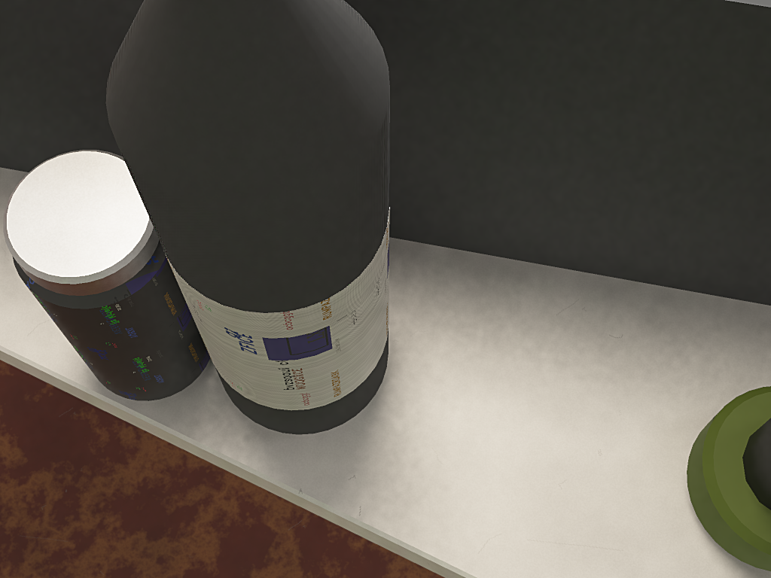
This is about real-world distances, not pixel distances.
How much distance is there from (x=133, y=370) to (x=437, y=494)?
15.7 centimetres

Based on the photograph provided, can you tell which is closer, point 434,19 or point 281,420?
point 434,19

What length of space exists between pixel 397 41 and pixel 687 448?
252 mm

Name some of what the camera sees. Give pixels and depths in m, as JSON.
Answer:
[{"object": "jar", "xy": [104, 274], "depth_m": 0.395}]

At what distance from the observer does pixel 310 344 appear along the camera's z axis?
1.336 feet

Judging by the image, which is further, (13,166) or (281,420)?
(13,166)

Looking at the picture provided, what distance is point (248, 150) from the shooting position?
0.955 ft

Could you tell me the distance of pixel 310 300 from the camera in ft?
1.217

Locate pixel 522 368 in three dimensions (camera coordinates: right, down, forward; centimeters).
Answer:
(7.0, 4.1, 52.9)

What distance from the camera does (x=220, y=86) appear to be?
10.98 inches

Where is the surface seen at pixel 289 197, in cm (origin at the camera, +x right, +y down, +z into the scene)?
(-2.8, -2.7, 30.3)

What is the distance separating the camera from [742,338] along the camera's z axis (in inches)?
21.11

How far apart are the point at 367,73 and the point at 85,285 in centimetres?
15.4

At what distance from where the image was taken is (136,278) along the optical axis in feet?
1.351

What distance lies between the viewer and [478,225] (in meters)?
0.528

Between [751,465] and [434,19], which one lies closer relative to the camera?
[434,19]

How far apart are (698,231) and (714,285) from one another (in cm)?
5.7

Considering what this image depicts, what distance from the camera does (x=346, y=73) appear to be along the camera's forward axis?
0.298 metres
